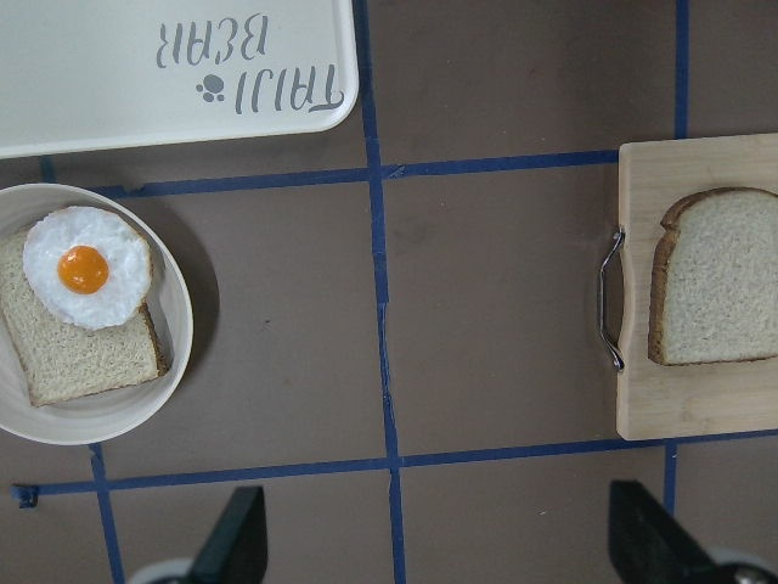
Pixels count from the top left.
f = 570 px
fingertip approach distance the plate near <92, 419> (centimeters): 28
the plate near <92, 419> left/right of gripper: left
